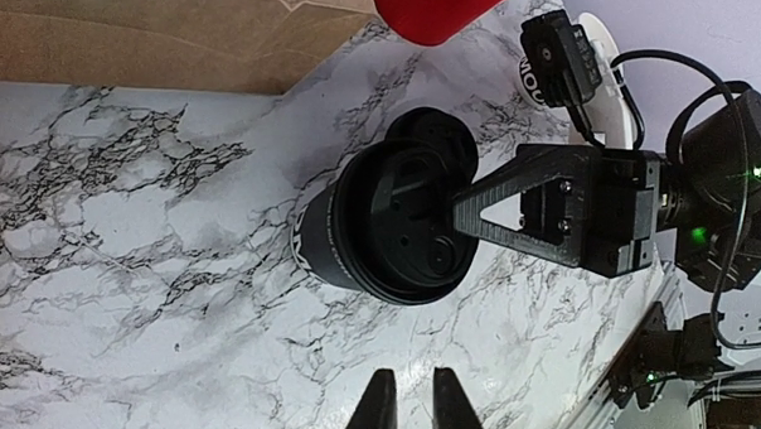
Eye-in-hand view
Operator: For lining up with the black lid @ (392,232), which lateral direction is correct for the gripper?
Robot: Left
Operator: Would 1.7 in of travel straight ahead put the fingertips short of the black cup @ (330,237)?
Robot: Yes
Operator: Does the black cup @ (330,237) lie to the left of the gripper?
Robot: Yes
